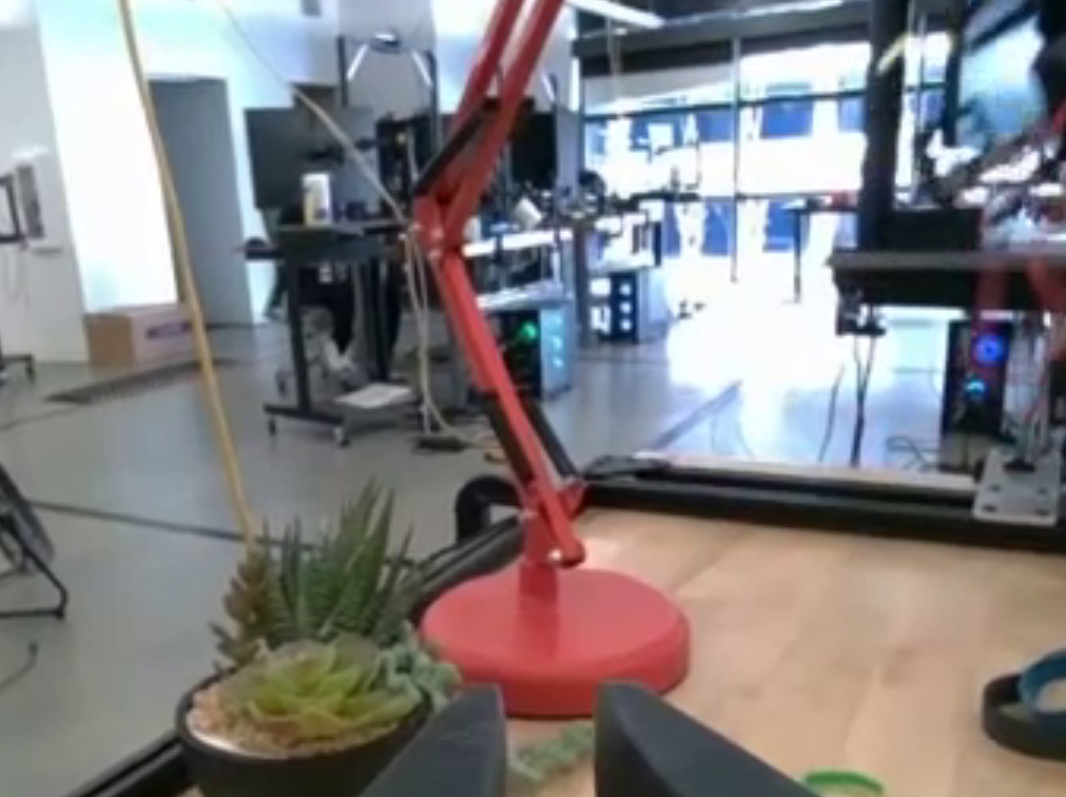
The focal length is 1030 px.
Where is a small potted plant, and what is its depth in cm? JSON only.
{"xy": [324, 694], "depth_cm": 38.3}
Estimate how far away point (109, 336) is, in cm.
511.2
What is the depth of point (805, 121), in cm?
427.3
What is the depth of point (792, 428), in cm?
331.2
